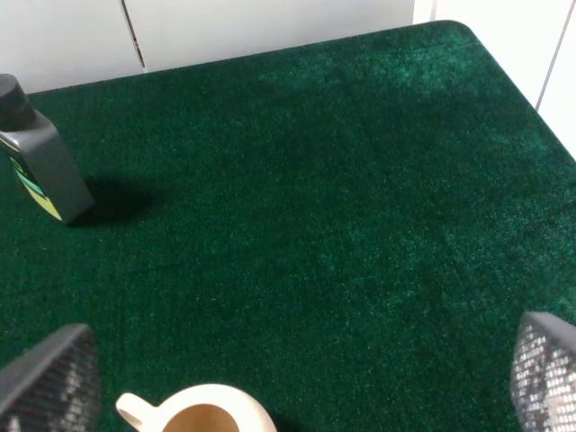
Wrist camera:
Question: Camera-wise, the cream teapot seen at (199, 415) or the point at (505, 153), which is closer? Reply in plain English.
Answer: Of the cream teapot seen at (199, 415) and the point at (505, 153), nearest the camera position is the cream teapot seen at (199, 415).

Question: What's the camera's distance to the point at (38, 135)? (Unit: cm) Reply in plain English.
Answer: The point at (38, 135) lies at roughly 43.5 centimeters from the camera.

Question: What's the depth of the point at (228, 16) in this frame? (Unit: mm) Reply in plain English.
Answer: The point at (228, 16) sits 678 millimeters from the camera.

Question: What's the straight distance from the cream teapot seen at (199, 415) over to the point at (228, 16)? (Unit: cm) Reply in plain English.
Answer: The distance from the cream teapot seen at (199, 415) to the point at (228, 16) is 50.8 centimeters.

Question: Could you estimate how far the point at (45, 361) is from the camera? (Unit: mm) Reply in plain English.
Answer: The camera is separated from the point at (45, 361) by 96 millimeters.

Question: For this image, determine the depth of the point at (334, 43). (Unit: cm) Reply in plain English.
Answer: Seen from the camera, the point at (334, 43) lies at a depth of 66.2 centimeters.

